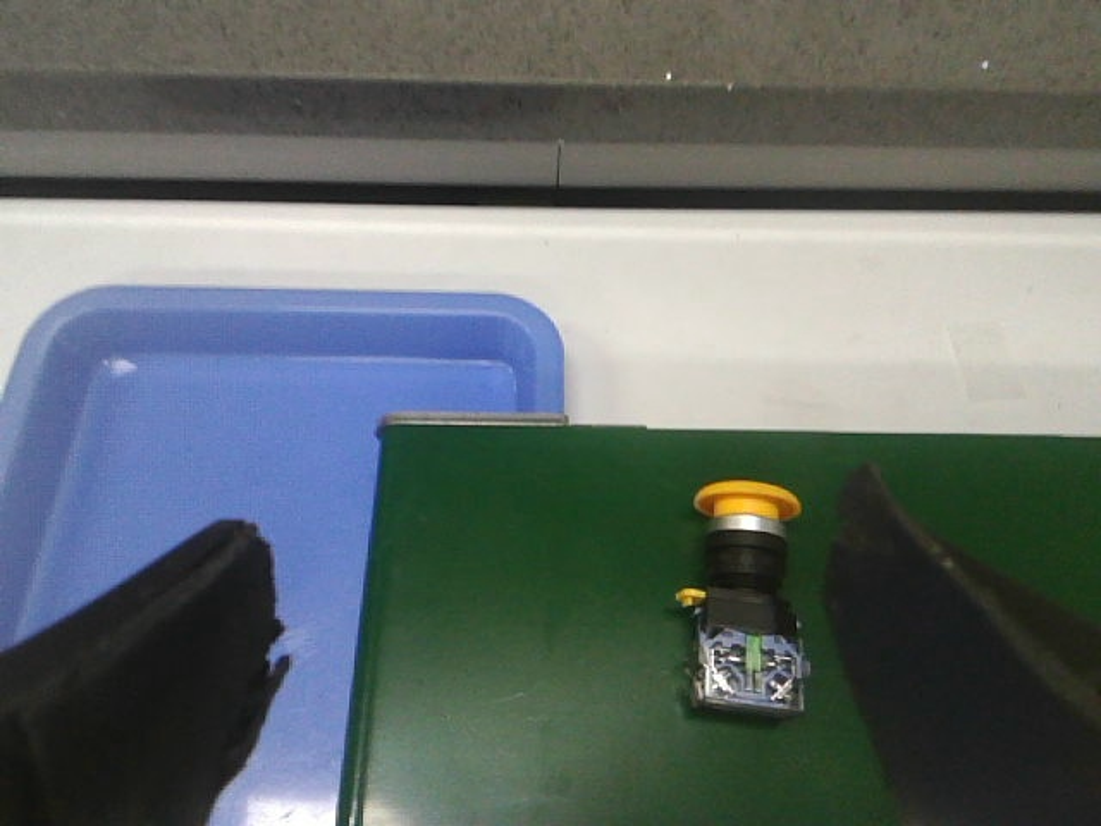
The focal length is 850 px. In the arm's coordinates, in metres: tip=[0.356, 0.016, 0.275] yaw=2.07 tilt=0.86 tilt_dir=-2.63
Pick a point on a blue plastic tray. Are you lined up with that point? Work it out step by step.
Blue plastic tray: pixel (166, 412)
Spot straight below the gripper: (534, 752)
Error right in the picture: about -0.179 m
Error up in the picture: about 0.151 m
Picture right, in the arm's axes = (cos(yaw), sin(yaw)) = (cos(2.07), sin(2.07)) = (-0.479, 0.878)
Picture up, in the arm's axes = (-sin(yaw), cos(yaw)) = (-0.878, -0.479)
Move = error right * picture right + error up * picture up = -0.179 * (-0.479, 0.878) + 0.151 * (-0.878, -0.479) = (-0.047, -0.229) m
Target = tip + move = (0.356, 0.016) + (-0.047, -0.229) = (0.309, -0.213) m
Length of the move = sqrt((-0.047)^2 + (-0.229)^2) = 0.234 m
Lined up (within 0.02 m)? 0.234 >= 0.02, so no
